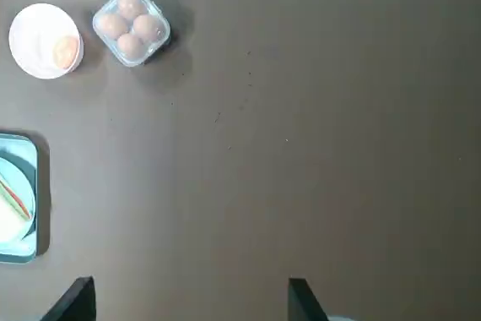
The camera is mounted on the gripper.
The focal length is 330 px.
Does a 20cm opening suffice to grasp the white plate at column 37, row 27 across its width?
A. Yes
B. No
A
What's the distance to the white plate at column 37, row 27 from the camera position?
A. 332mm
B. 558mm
B
